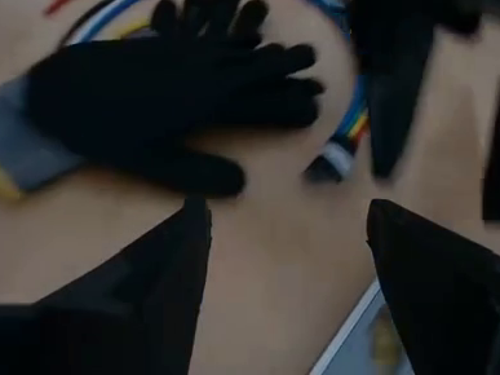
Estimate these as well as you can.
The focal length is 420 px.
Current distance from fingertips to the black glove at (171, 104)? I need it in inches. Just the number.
6.2
